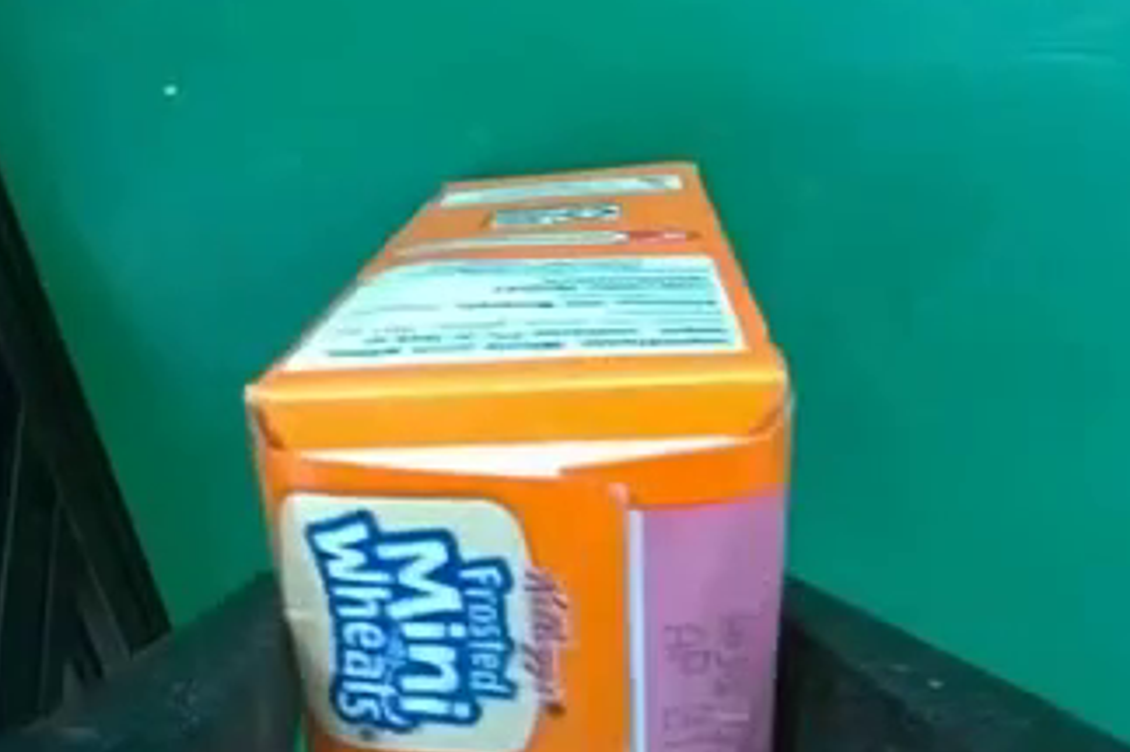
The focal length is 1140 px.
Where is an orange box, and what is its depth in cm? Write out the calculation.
Position in the image: (526, 410)
Edge pixels: (288, 603), (778, 603)
Span in the image = 778 - 288 = 490 px
Real span ≈ 3.7 cm
Depth = focal length * real span / span in the image = 1140 * 3.7 / 490 = 8.6 cm
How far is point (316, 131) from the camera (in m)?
0.20
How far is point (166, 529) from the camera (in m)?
0.23
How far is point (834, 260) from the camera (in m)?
0.20
